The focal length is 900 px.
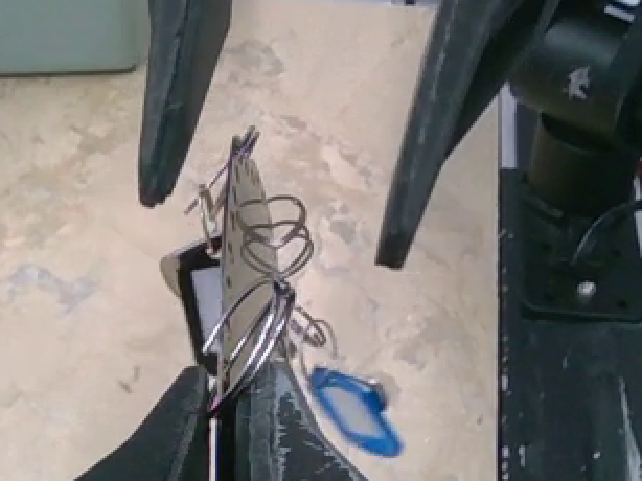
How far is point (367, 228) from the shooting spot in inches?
22.40

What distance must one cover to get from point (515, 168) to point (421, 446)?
22.2 centimetres

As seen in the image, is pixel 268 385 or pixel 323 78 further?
pixel 323 78

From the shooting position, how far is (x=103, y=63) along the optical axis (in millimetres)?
674

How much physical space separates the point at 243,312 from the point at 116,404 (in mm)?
341

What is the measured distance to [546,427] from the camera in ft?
1.512

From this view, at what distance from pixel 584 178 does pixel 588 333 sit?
3.47 inches

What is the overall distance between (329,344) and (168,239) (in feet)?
0.424

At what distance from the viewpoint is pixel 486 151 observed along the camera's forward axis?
2.035 feet

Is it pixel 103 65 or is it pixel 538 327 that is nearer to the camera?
pixel 538 327

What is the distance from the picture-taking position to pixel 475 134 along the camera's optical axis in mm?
636

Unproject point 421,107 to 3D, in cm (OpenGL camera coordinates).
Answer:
(1.7, 2.2, -15.0)

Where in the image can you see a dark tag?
(189, 281)

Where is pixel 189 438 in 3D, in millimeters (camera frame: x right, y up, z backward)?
(-16, -24, -108)

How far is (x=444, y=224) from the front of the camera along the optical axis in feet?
1.873

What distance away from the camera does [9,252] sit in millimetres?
553

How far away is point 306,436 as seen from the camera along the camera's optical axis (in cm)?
11.1

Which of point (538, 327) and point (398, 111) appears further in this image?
point (398, 111)
